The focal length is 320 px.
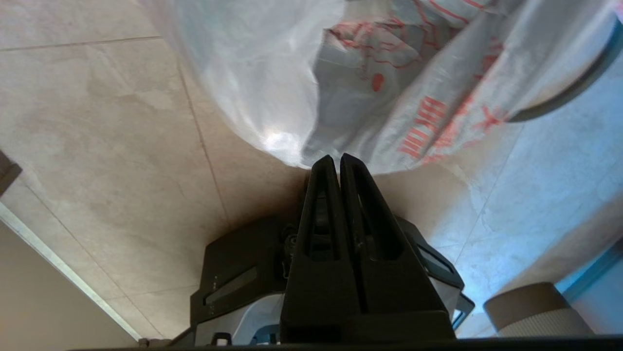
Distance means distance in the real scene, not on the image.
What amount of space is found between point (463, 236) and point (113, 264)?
0.867m

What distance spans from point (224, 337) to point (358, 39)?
40.8cm

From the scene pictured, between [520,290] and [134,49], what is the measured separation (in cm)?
129.5

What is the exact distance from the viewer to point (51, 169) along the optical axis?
0.532m

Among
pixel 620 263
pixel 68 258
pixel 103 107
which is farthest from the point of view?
pixel 620 263

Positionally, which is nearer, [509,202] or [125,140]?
[125,140]

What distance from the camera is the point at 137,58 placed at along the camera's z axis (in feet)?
1.419

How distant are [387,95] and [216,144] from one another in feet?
1.177

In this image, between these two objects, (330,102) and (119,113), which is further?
(119,113)

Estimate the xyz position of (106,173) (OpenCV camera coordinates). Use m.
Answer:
(-0.356, -0.011, 0.550)

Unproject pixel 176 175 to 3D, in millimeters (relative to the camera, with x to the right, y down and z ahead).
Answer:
(-242, -8, 572)

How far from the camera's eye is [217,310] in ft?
1.468

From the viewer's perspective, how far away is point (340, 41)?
27.1 centimetres

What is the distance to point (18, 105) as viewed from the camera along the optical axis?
0.460 m

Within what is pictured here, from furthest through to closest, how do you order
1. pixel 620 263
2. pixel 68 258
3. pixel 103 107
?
pixel 620 263, pixel 68 258, pixel 103 107

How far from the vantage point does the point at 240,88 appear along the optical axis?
19.1cm

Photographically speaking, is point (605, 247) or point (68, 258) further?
point (605, 247)

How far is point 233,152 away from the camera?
0.554 metres

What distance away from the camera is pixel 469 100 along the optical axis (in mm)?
208

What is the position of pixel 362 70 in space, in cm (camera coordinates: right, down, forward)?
(4.5, -9.4, 27.1)

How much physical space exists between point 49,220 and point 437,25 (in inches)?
28.45

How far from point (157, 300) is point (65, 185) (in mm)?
416

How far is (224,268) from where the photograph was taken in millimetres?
502
